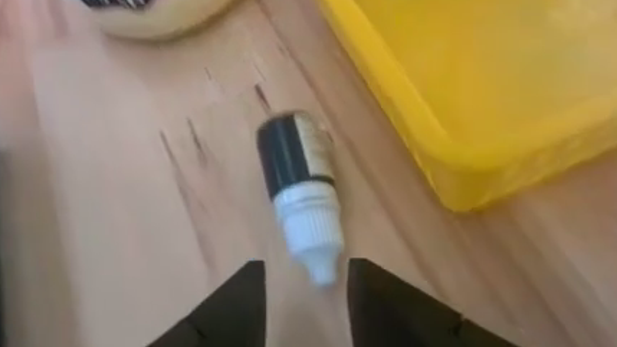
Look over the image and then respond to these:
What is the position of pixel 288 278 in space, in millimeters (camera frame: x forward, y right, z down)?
(130, -6, 30)

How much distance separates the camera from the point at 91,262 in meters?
0.142

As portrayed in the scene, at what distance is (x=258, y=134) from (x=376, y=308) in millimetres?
73

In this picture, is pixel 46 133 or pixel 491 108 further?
pixel 46 133

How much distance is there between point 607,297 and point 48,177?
17.4 cm

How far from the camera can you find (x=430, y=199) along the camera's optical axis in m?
0.134

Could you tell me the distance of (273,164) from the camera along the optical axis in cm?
13.2

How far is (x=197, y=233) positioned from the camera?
0.463ft

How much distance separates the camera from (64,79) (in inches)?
7.22

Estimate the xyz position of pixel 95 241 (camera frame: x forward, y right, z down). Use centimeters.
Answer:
(14.6, -7.0, 2.2)

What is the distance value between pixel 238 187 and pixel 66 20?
124 mm

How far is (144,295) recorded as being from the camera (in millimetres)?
134

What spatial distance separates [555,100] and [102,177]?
0.145 metres

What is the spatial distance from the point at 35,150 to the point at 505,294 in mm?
165

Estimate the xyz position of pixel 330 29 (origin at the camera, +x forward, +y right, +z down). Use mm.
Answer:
(170, 7, -51)

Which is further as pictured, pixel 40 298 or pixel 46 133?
pixel 46 133

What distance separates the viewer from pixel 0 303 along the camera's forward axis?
135 millimetres

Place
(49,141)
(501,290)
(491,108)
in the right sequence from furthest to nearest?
(49,141), (491,108), (501,290)

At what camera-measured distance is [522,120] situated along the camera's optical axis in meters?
0.139

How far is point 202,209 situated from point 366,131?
57 millimetres

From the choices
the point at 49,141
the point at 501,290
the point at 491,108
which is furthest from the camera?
the point at 49,141

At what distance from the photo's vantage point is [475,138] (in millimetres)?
139
